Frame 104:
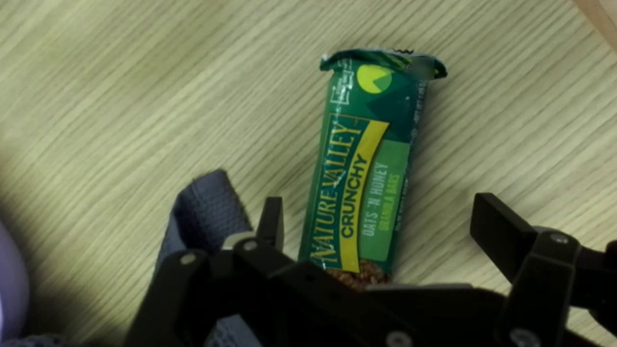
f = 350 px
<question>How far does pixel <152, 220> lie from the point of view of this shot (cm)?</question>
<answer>Around 18 cm.</answer>
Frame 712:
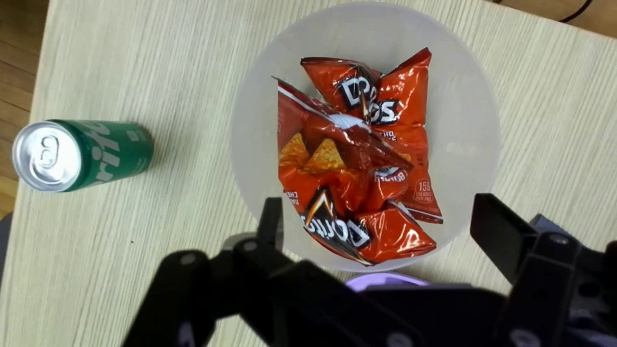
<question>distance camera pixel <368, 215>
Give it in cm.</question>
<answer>Around 24 cm.</answer>
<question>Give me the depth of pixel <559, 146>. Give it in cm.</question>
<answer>Around 34 cm.</answer>
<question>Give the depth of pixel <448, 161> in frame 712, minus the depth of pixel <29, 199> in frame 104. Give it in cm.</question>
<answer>15 cm.</answer>
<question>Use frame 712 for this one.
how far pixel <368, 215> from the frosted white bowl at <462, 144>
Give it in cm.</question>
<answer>Around 14 cm.</answer>
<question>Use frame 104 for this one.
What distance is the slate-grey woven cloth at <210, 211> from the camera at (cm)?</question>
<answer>Around 17 cm.</answer>
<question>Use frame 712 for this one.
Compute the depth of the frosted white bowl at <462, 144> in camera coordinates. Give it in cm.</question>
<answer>Around 33 cm.</answer>
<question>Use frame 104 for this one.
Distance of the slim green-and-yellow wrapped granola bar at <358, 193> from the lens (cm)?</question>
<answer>Around 15 cm.</answer>
